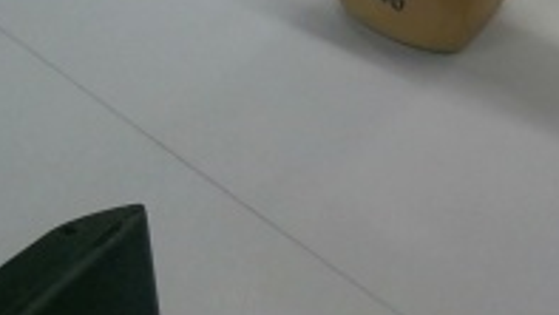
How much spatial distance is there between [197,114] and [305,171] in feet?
0.21

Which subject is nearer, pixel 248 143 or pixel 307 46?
pixel 248 143

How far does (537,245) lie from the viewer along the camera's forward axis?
0.21m

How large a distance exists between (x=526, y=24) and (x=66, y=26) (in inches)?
9.27

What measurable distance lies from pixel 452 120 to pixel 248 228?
9.7cm

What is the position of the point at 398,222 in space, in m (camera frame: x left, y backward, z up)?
(-0.046, -0.233, -0.025)

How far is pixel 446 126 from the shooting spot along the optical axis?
0.841 ft

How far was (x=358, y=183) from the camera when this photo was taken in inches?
9.78

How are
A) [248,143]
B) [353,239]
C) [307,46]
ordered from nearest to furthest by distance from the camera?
[353,239] → [248,143] → [307,46]

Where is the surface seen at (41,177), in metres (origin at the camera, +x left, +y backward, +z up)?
(0.099, -0.288, -0.009)

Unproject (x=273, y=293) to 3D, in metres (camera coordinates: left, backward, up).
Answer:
(0.001, -0.227, -0.050)

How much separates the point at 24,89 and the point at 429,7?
0.651ft

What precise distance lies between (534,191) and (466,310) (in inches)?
2.26

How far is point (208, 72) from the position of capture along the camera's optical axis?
30.7cm

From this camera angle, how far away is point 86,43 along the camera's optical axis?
0.34 m

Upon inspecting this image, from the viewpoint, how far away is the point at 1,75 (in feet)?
1.10

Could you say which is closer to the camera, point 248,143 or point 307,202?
point 307,202

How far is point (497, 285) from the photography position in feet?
0.68

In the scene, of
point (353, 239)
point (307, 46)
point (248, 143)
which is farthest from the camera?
point (307, 46)

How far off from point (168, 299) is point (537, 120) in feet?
0.54

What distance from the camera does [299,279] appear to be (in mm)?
228

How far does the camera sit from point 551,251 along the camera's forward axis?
210 millimetres
